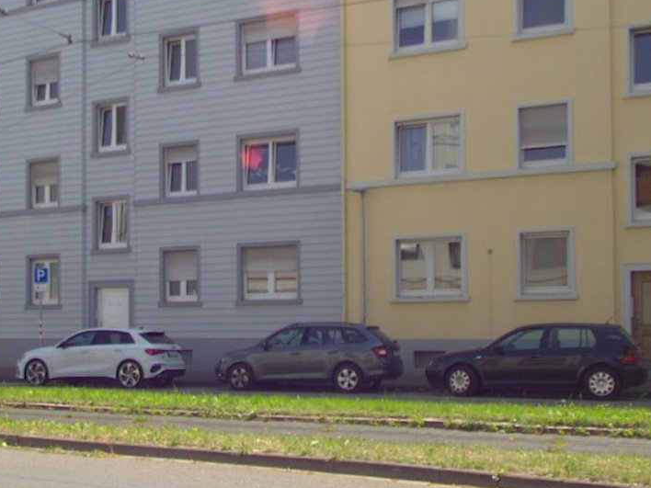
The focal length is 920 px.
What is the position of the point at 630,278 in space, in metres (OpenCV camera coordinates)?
(6.76, 0.78, 21.88)

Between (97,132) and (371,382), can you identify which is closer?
(371,382)

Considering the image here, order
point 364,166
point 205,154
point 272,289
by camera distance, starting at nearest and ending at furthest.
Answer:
point 364,166 → point 205,154 → point 272,289

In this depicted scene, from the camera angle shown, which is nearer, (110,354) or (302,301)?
(110,354)

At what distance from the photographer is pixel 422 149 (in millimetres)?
24238

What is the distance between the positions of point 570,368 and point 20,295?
16919 millimetres

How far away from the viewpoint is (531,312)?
73.5ft

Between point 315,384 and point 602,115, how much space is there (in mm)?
9037

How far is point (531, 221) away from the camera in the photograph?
2257cm

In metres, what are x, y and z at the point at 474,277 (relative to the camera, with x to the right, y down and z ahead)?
(3.52, 0.80, 22.89)

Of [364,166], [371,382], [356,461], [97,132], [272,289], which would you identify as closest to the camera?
[356,461]

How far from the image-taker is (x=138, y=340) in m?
21.1

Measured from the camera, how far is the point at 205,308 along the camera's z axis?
25192 mm

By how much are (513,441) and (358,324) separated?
11496 mm

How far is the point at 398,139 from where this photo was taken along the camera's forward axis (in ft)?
79.2

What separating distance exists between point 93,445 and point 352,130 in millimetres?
15599

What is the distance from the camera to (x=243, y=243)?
25.0 m

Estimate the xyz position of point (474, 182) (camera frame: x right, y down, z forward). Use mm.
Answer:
(3503, -1424, 23044)

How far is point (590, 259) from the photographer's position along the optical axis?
22.1m

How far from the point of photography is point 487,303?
896 inches

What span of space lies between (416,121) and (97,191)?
9.66m

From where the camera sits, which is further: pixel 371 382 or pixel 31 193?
pixel 31 193

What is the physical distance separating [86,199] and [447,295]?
36.0 ft
